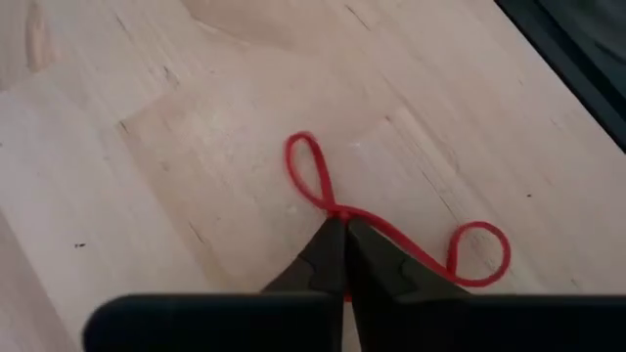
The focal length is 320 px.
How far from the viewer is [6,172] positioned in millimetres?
103

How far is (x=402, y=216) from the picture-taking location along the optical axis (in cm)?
10.0

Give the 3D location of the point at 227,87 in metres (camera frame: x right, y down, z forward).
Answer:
(-0.029, -0.031, 0.106)

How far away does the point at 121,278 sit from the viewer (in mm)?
98

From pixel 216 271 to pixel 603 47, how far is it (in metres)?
0.149

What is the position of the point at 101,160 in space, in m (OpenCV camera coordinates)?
(-0.070, -0.006, 0.103)

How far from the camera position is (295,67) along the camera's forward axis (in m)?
0.106

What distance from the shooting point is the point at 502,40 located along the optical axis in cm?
10.7

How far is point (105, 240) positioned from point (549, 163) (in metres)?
0.145

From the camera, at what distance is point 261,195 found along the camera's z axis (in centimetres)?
10.1

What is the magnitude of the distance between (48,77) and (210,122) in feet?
0.192

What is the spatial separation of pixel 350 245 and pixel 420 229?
0.026m

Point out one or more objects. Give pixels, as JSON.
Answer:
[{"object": "red rubber band", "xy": [312, 167]}]

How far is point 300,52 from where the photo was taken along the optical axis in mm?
107

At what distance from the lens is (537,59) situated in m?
0.106
